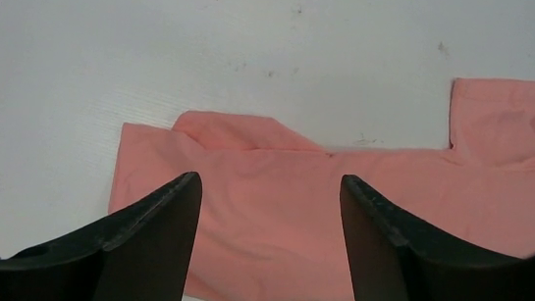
Range to the salmon-orange cotton t-shirt at column 514, row 189? Use a full sentence.
=> The camera depth at the salmon-orange cotton t-shirt at column 514, row 189 is 18.7 inches.
Check: the salmon-orange cotton t-shirt at column 514, row 189 lies to the left of the end effector?
=> No.
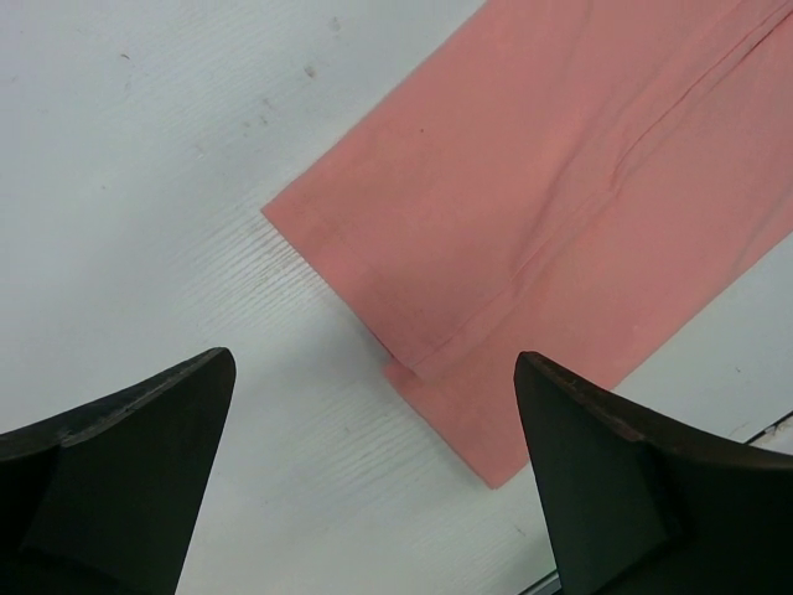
Range to the salmon t-shirt at column 576, row 172? Use a full sentence.
=> The camera depth at the salmon t-shirt at column 576, row 172 is 10.9 inches.
Check: the salmon t-shirt at column 576, row 172 lies to the left of the end effector?
=> No.
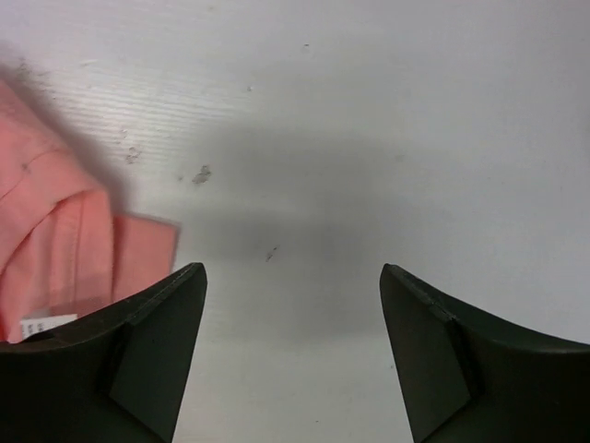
Range to the small white sewn-in label at column 29, row 323? Use a full sentence.
=> The camera depth at the small white sewn-in label at column 29, row 323 is 6.1 inches.
Check: the small white sewn-in label at column 29, row 323 lies to the left of the end effector?
=> Yes.
